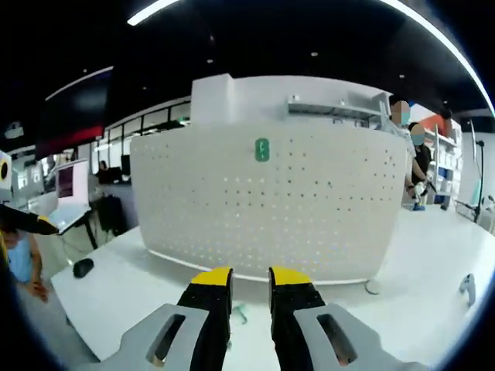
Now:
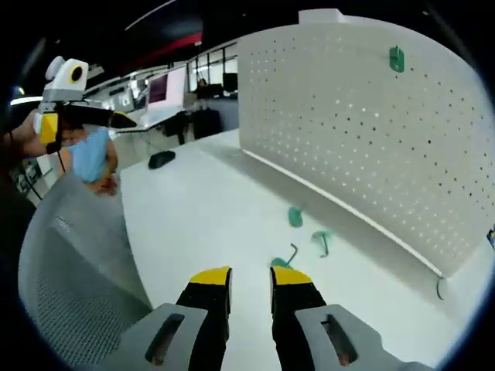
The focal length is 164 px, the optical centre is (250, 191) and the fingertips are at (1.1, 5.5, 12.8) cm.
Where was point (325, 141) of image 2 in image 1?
[216, 228]
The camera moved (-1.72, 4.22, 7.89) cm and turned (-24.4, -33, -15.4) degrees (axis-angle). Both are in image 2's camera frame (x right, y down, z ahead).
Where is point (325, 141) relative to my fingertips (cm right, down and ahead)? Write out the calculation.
In image 1: (216, 228)
Lens distortion: too large to triangulate
Depth by eye ≈ 28.9 cm
Right of the camera ≈ 14.7 cm
Down from the camera ≈ -9.9 cm
From the fingertips = (right, down, depth) − fingertips = (14.7, -9.9, 28.9) − (1.1, 5.5, 12.8) = (13.6, -15.4, 16.1) cm
Between the fingers? no
